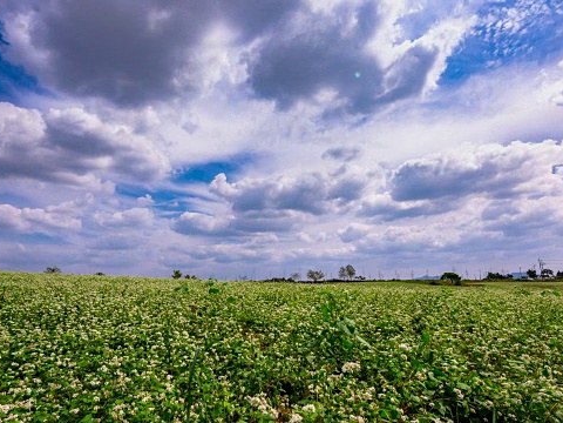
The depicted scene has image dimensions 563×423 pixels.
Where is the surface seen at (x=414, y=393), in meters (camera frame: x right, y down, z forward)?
(3.57, 4.93, 9.73)

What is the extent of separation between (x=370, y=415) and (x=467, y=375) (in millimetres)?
4023

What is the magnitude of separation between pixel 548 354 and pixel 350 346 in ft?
24.1

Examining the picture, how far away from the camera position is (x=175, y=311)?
56.9 feet

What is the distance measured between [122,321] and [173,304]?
11.6 feet

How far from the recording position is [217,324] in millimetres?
15342

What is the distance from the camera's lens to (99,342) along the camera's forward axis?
12513mm

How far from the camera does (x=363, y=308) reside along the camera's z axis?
19.5 meters

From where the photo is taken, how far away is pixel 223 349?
40.6 feet

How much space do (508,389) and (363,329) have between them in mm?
6163

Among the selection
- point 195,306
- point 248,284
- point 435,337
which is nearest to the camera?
point 435,337

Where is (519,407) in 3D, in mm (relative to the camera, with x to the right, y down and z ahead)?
(5757, 4783, 8886)

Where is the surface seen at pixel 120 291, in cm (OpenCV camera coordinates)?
(-1111, 558, 2362)

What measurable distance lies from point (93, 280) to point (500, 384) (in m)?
37.0

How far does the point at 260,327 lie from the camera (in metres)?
15.6

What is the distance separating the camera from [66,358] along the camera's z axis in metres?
10.6

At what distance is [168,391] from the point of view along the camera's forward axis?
9031 mm

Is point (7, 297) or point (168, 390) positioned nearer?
point (168, 390)

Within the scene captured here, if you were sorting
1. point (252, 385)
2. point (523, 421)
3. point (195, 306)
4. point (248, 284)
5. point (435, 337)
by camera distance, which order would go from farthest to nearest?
point (248, 284) → point (195, 306) → point (435, 337) → point (252, 385) → point (523, 421)

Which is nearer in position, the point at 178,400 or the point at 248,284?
the point at 178,400

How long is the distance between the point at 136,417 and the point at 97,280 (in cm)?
3380

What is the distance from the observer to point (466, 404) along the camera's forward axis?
8859mm

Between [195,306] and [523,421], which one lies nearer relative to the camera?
[523,421]
